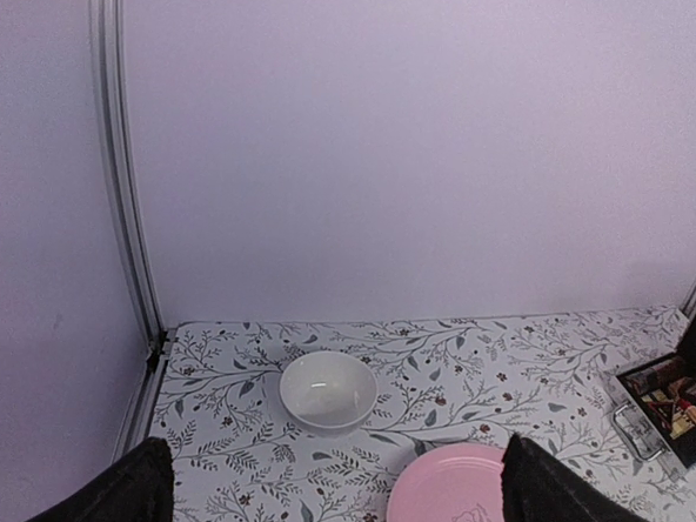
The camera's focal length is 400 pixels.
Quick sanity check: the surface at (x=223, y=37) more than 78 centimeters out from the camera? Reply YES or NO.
NO.
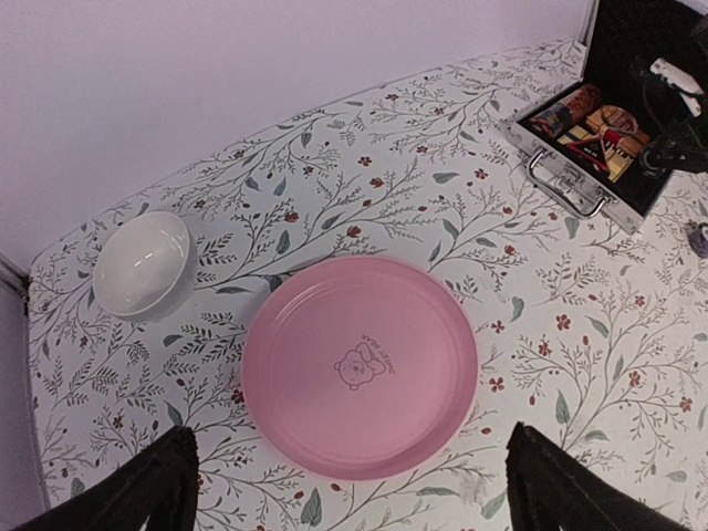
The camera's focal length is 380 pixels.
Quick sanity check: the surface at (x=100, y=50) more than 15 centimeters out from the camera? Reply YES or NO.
YES.
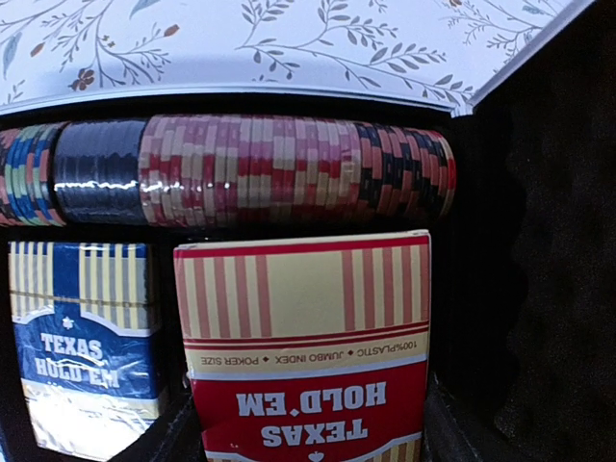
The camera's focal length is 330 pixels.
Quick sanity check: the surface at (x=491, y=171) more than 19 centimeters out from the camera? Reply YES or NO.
NO.
